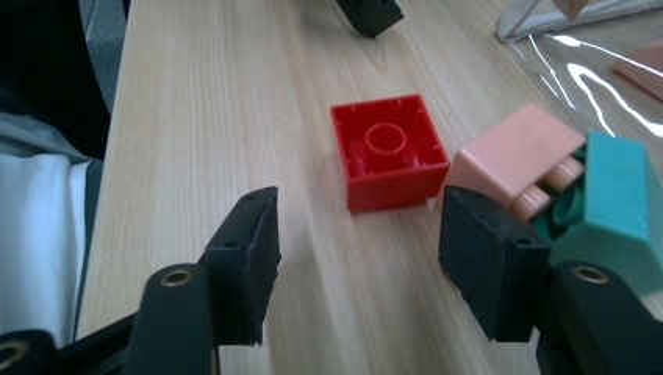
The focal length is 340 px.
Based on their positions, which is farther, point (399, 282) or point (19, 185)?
point (19, 185)

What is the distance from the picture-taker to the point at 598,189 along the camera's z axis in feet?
0.277

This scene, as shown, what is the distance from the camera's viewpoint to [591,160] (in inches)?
3.51

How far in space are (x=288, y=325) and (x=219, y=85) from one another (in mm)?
113

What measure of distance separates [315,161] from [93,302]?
88 mm

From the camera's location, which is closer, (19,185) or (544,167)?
(544,167)

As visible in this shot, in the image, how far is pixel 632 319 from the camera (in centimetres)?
5.2

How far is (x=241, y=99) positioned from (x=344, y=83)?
0.047m

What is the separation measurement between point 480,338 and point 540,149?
5.6cm

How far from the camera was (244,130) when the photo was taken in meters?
0.143

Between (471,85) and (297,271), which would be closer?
(297,271)

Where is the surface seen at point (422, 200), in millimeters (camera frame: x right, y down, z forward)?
(33, 5, 121)

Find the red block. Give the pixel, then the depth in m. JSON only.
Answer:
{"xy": [387, 153], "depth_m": 0.106}

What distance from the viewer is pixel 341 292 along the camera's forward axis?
0.106m

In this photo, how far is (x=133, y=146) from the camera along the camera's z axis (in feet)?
0.467

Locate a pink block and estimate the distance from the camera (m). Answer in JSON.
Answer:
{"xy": [519, 153], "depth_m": 0.092}

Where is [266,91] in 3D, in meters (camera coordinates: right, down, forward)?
(-0.029, -0.044, 0.155)

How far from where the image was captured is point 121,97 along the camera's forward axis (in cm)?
15.8

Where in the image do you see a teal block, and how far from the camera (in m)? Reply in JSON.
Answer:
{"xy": [618, 203], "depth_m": 0.082}

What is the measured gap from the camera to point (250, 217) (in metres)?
0.078
